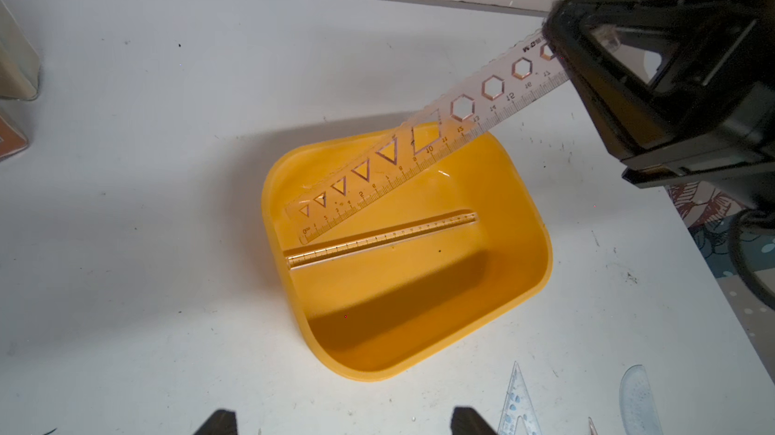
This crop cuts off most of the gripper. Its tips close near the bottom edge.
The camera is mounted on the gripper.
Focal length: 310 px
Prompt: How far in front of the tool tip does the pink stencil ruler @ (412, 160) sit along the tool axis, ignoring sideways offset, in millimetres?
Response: 135 millimetres.

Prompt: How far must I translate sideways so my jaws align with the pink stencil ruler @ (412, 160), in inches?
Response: 1.6 inches to the right.

